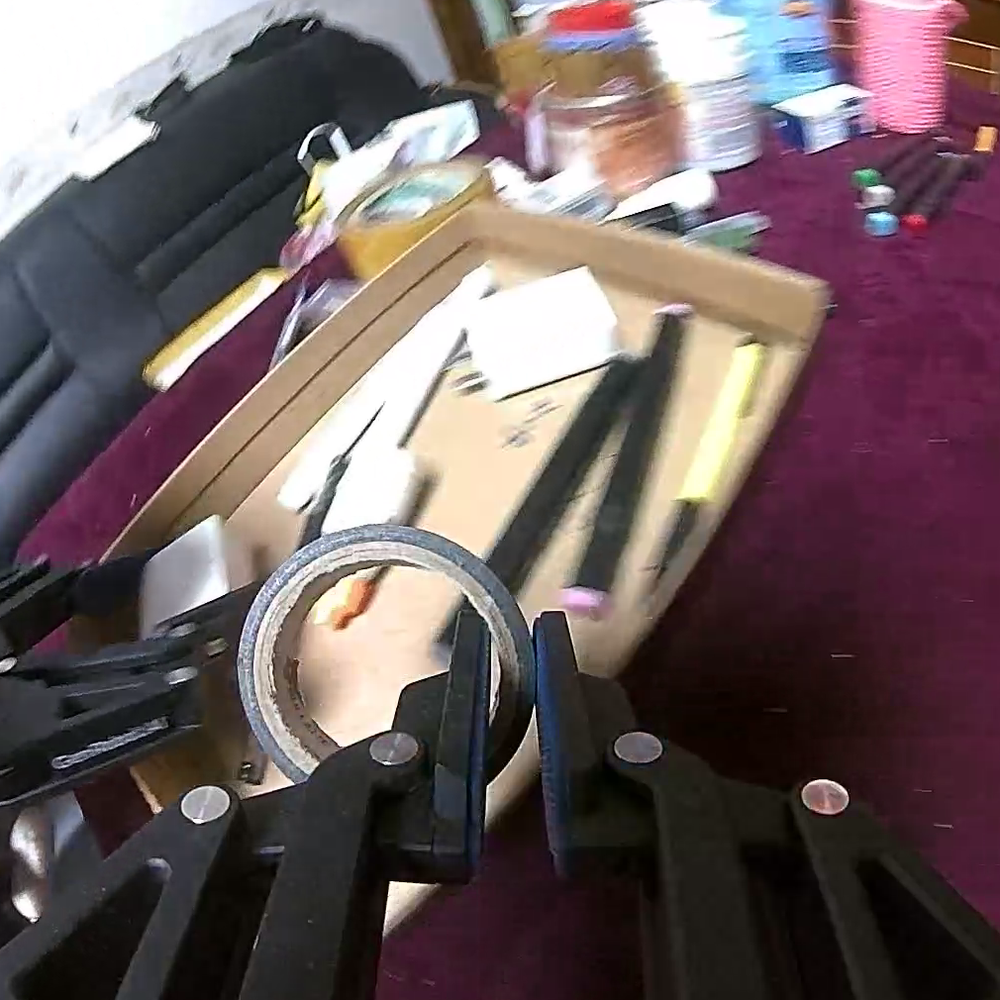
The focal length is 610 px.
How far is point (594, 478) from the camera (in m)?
0.227
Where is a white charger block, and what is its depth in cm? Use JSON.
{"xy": [535, 334], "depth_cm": 25.0}
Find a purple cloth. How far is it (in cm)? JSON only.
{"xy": [942, 602], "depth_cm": 16.5}
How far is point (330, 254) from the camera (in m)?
0.426
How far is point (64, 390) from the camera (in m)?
0.892
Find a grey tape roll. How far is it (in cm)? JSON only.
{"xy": [264, 664], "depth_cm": 10.2}
